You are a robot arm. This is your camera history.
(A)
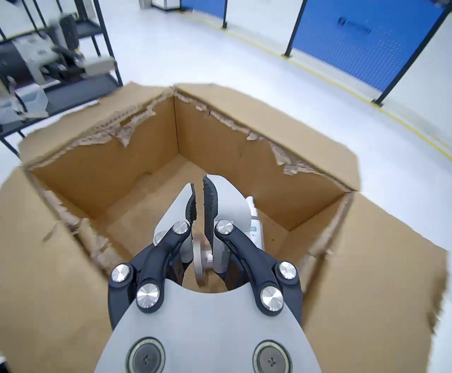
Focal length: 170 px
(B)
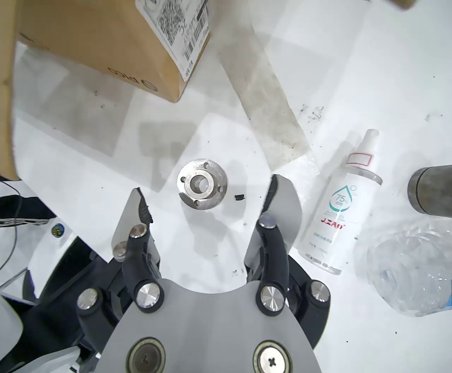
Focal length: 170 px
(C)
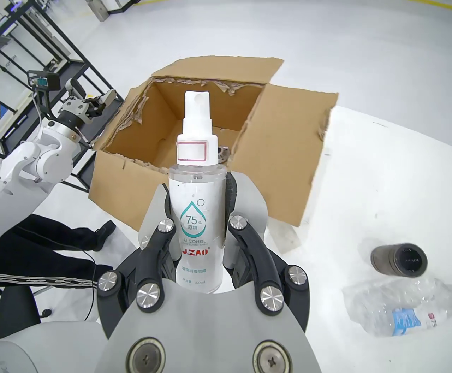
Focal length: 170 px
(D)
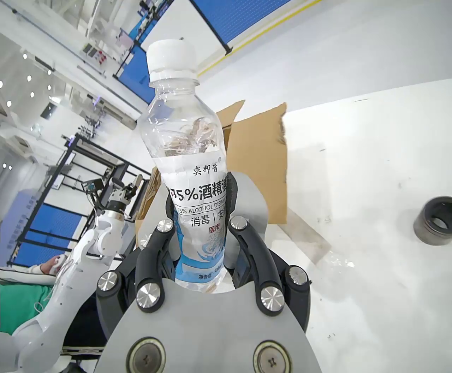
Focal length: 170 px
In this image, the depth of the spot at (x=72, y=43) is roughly 3412 mm.
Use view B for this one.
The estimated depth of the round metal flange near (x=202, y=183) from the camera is 187 mm.
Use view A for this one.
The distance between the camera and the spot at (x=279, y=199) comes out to 293 mm.
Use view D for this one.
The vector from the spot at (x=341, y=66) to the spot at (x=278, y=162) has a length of 1558 mm.
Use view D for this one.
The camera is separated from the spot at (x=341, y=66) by 1218 mm.
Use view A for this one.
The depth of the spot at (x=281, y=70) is 2145 mm.
